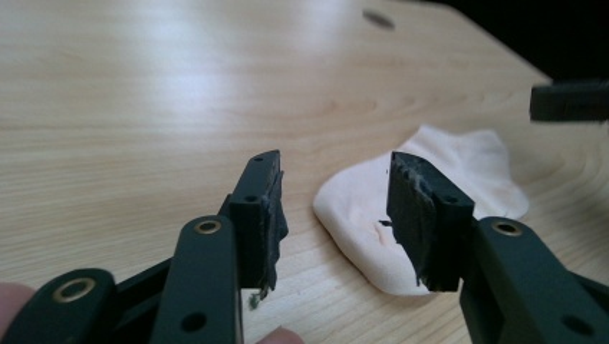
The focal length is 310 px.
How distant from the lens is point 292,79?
23.3 centimetres

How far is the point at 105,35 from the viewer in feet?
0.65

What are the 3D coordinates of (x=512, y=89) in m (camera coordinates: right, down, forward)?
(0.241, -0.096, 0.359)

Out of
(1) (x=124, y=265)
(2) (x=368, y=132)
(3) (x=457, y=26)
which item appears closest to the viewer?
(1) (x=124, y=265)

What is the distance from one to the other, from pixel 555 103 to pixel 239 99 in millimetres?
216

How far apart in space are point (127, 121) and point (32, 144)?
0.132 feet

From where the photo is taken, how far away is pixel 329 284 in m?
0.14

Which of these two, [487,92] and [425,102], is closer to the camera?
[425,102]

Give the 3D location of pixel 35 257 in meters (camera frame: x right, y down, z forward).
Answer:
(-0.098, 0.031, 0.112)

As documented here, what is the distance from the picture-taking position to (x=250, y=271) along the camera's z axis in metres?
0.08

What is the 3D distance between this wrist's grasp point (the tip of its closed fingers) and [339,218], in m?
0.05

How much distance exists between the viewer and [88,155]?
0.470 feet

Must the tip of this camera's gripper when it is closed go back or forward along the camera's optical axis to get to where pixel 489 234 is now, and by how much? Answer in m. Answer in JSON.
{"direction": "back", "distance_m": 0.047}

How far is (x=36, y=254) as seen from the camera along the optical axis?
4.44 inches

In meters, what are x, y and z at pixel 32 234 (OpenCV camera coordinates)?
(-0.102, 0.023, 0.116)

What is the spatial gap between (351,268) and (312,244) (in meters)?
0.02

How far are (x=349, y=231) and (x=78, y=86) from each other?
163 millimetres

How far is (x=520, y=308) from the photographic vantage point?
0.168ft

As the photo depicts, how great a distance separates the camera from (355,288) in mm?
143

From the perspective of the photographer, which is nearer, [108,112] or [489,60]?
[108,112]

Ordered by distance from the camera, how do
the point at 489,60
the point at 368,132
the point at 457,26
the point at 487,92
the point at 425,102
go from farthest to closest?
1. the point at 457,26
2. the point at 489,60
3. the point at 487,92
4. the point at 425,102
5. the point at 368,132

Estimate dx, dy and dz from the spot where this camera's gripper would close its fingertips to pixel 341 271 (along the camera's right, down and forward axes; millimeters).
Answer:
(7, 39, 32)

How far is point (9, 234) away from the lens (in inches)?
4.49

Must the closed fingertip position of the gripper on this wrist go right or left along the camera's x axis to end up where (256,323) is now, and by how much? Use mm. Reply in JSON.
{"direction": "left", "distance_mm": 28}

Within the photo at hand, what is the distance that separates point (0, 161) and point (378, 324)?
175 millimetres

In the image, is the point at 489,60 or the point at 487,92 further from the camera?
the point at 489,60

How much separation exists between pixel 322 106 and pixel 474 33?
36.9cm
